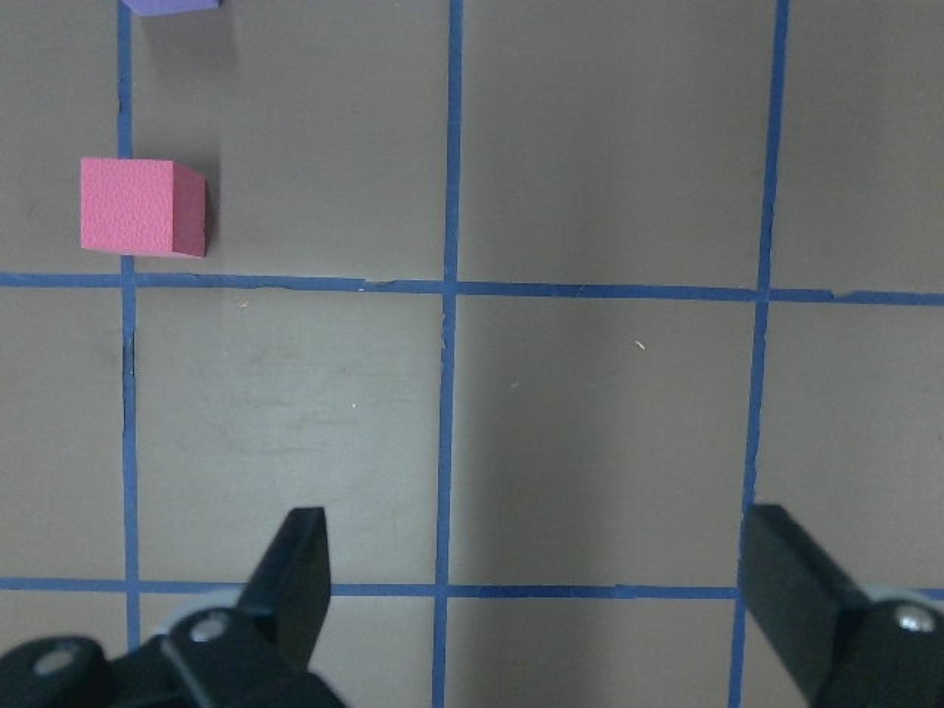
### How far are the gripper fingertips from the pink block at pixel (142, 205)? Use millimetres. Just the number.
398

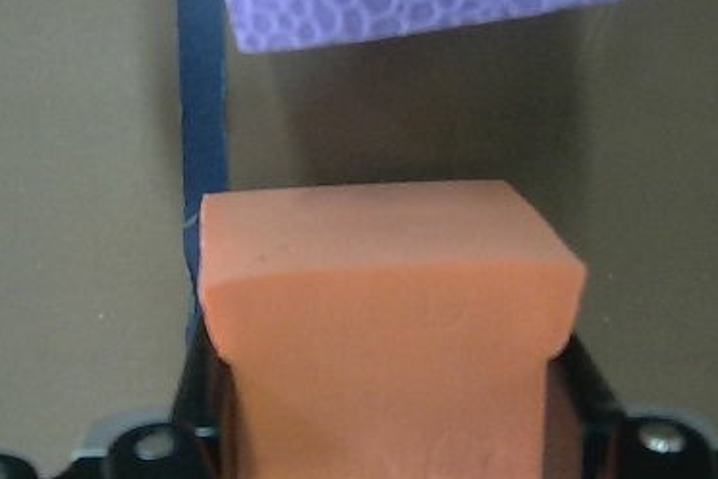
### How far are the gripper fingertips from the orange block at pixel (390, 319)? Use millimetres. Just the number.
25

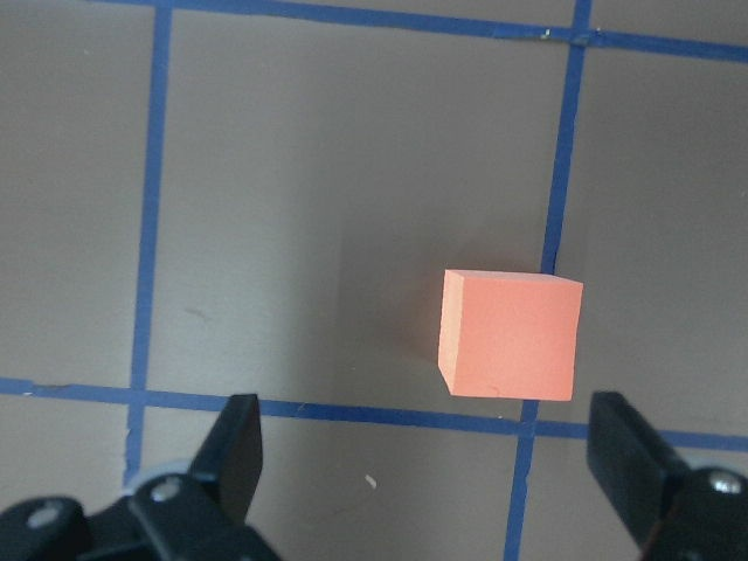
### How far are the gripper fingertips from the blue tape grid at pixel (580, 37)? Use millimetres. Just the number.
264

